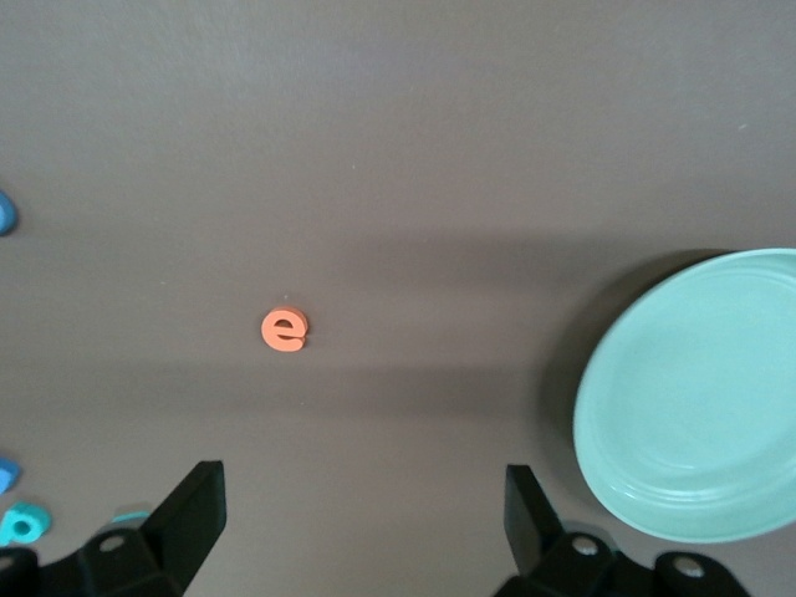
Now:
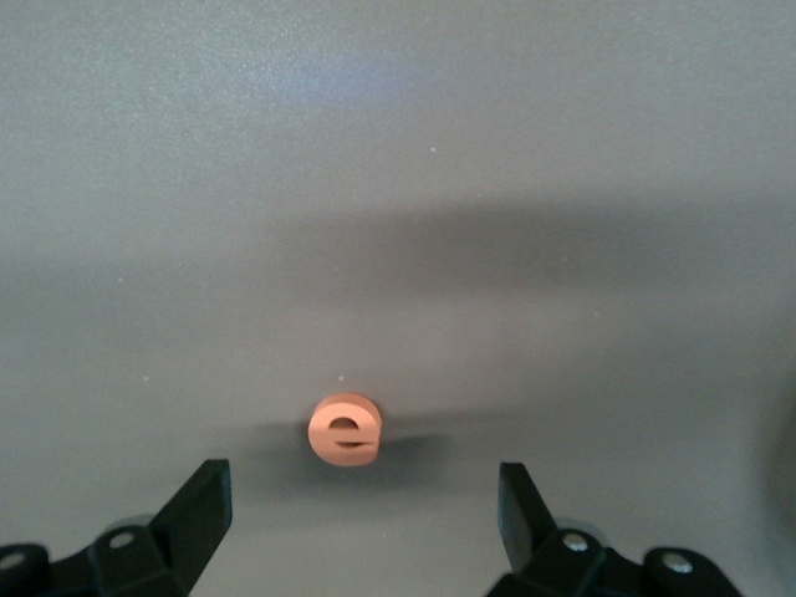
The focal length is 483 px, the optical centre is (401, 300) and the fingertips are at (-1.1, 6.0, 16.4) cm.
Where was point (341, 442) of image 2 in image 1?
[281, 335]
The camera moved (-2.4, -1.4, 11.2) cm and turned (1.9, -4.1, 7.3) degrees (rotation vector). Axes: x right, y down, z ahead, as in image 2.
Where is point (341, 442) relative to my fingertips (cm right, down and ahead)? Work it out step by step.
Same point in image 1: (281, 335)
Lens distortion: small
Without the rotation = (281, 335) rotated by (-1.9, 4.1, -7.3) degrees = (323, 363)
Shift in y = 363 - 442 = -79 px
Pixels from centre = 363 - 300 = 63 px
Depth = (focal length * move down - pixels from centre * move ahead) / shift = (483 * (-1.4) - 63 * 11.2) / (-79) = (-676.2 - 705.6) / (-79) = -1381.8 / (-79) = 17.5 cm
Right of the camera = (x - centre x) * depth / focal length = (341 - 401) * 17.5 / 483 = -2.2 cm
Down from the camera = (y - centre y) * depth / focal length = (442 - 300) * 17.5 / 483 = 5.1 cm
From the fingertips = (right, down, depth) - fingertips = (-2.2, 5.1, 17.5) - (-1.1, 6.0, 16.4) = (-1.1, -0.9, 1.1) cm
Is that point where the fingertips would close? maybe
